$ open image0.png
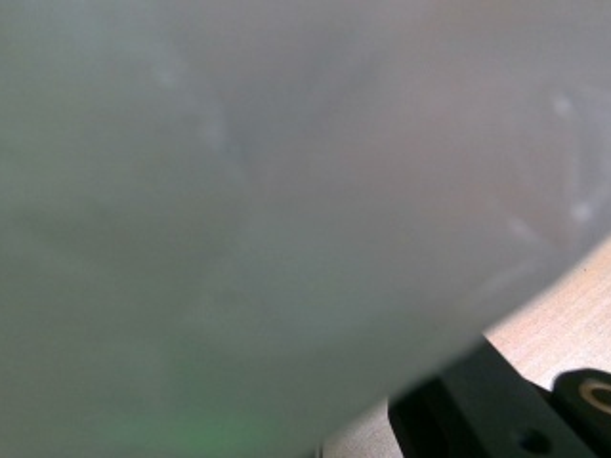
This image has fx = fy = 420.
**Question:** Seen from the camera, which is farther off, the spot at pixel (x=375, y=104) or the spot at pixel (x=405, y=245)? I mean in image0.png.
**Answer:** the spot at pixel (x=375, y=104)

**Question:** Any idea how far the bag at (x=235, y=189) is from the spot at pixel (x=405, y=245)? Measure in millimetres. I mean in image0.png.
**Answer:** 44 mm

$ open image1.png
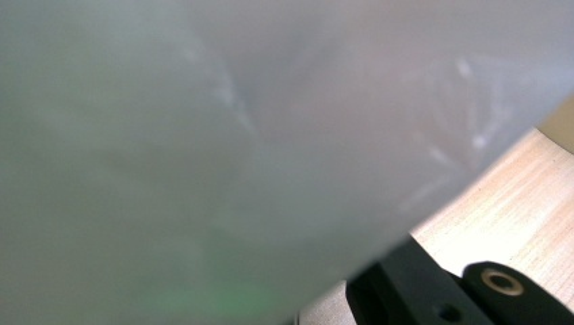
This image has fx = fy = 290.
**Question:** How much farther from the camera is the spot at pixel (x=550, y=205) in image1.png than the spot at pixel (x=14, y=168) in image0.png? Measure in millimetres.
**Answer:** 51 mm

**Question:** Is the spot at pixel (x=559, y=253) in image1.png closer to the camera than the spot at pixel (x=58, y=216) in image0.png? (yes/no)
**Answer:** no

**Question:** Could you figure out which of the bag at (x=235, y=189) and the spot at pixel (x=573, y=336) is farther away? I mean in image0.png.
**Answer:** the spot at pixel (x=573, y=336)

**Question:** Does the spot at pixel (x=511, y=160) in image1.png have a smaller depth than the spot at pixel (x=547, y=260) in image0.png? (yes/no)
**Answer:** no

